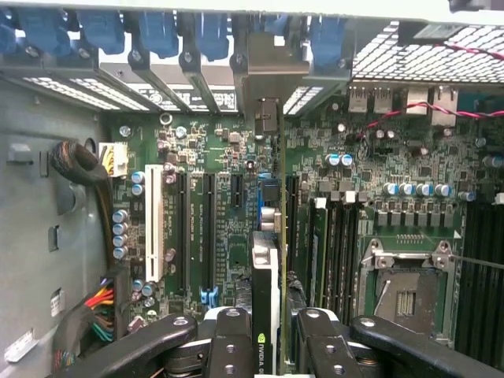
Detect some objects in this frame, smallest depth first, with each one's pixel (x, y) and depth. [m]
- blue plastic clip: [46, 29], 0.108 m
- blue plastic clip: [326, 34], 0.109 m
- blue plastic clip: [159, 36], 0.109 m
- blue plastic clip: [104, 30], 0.109 m
- blue plastic clip: [212, 41], 0.111 m
- blue plastic clip: [276, 25], 0.111 m
- black cable bundle: [72, 161], 0.171 m
- multicolored wire bundle: [61, 359], 0.173 m
- black cable bundle: [68, 336], 0.176 m
- multicolored wire bundle: [106, 157], 0.206 m
- multicolored wire bundle: [101, 303], 0.207 m
- blue plastic clip: [210, 298], 0.231 m
- green motherboard: [366, 216], 0.240 m

